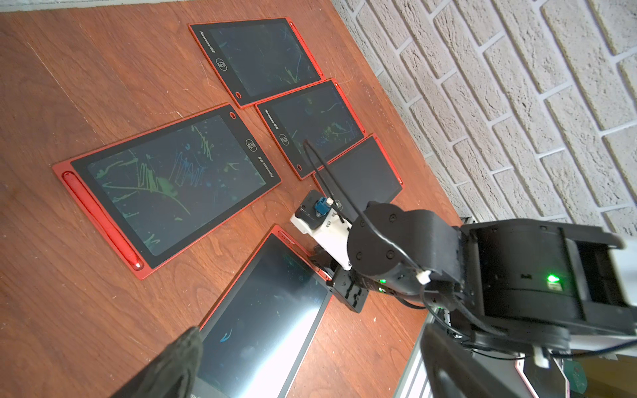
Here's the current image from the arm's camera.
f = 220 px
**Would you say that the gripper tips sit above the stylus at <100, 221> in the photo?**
no

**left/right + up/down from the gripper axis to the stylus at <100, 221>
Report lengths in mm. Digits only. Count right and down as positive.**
[-231, 35]

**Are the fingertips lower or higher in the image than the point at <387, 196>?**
lower

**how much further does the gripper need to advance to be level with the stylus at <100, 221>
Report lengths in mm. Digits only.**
144

